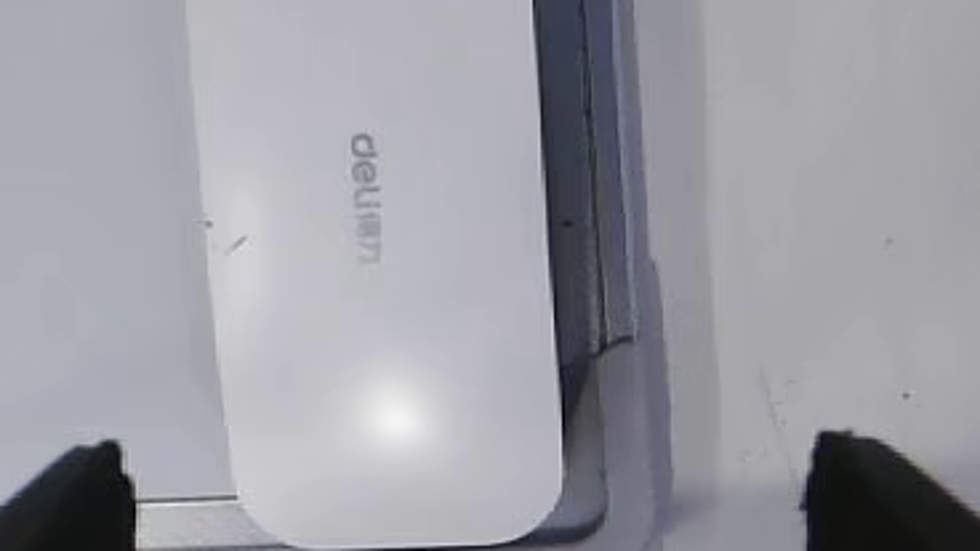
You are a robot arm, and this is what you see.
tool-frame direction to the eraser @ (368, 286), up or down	down
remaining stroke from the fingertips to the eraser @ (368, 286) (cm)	10.3
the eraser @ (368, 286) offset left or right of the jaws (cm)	left: 1.4
